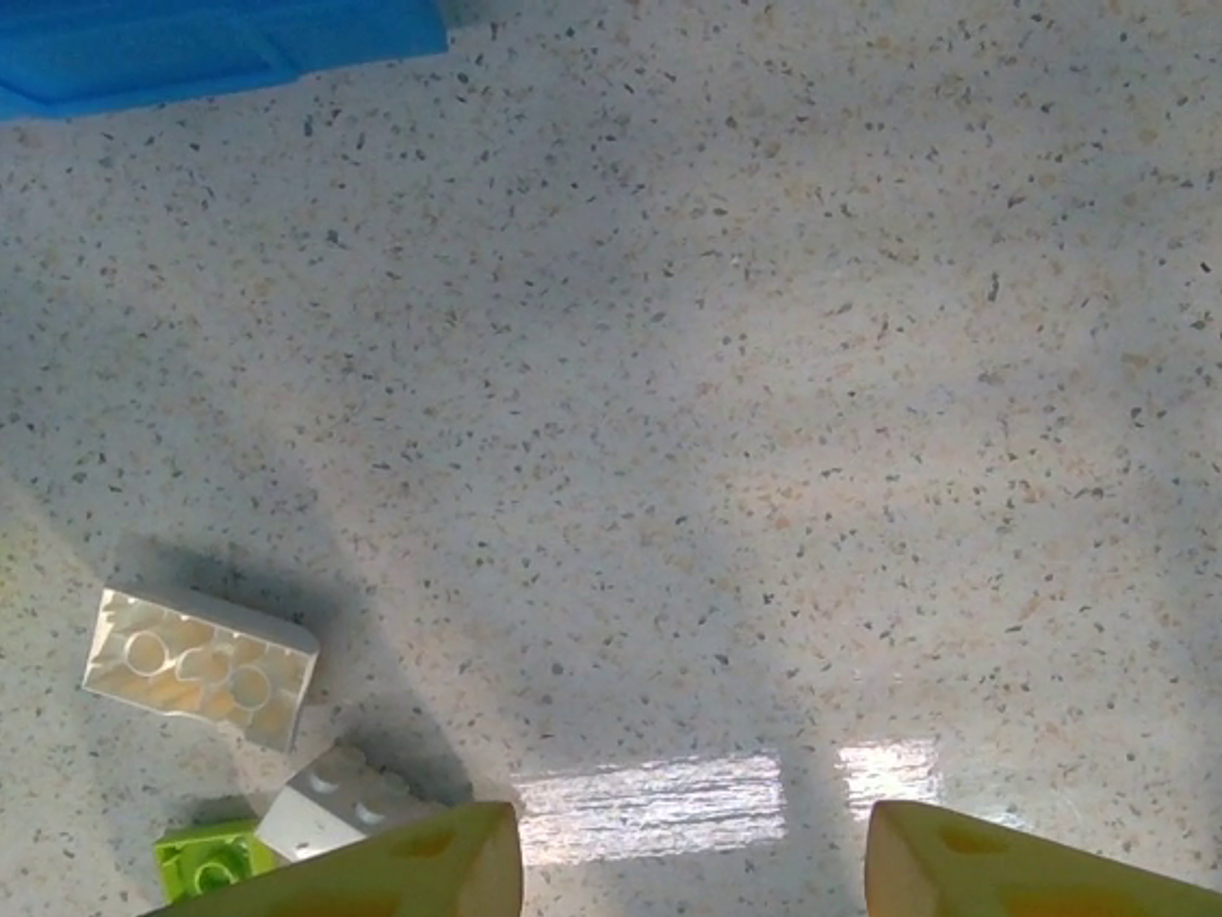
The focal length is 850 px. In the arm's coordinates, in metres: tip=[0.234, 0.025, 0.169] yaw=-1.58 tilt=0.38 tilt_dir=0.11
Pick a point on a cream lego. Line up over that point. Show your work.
Cream lego: pixel (200, 664)
Where the gripper would land: (713, 599)
Error right in the image ≈ -0.147 m
Error up in the image ≈ -0.015 m
Image right, in the arm's axes = (cos(yaw), sin(yaw)) = (cos(-1.58), sin(-1.58)) = (-0.009, -1.000)
Image up, in the arm's axes = (-sin(yaw), cos(yaw)) = (1.000, -0.009)
Move = error right * image right + error up * image up = -0.147 * (-0.009, -1.000) + (-0.015) * (1.000, -0.009) = (-0.014, 0.147) m
Goal = tip + move = (0.234, 0.025) + (-0.014, 0.147) = (0.220, 0.172) m
Distance to move = sqrt((-0.014)^2 + 0.147^2) = 0.148 m
Already lined up (within 0.02 m)? 0.148 >= 0.02, so no
